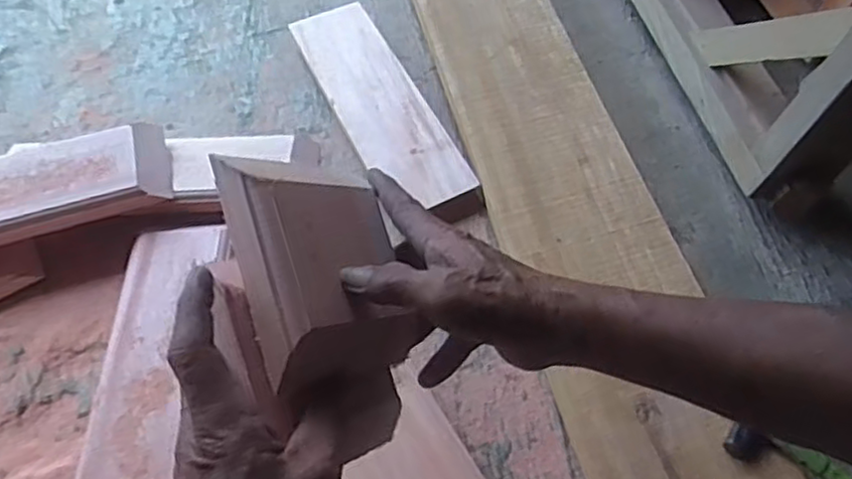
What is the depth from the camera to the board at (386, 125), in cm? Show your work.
Edges: (315, 15), (456, 222)
Actual size across the view ≈ 33.8 cm
Size in the image = √((456 - 315)² + (222 - 15)²) = 250 px
Focal length ≈ 680 px
Distance = focal length · actual size / size in the image = 680 · 33.8 / 250 = 91.9 cm
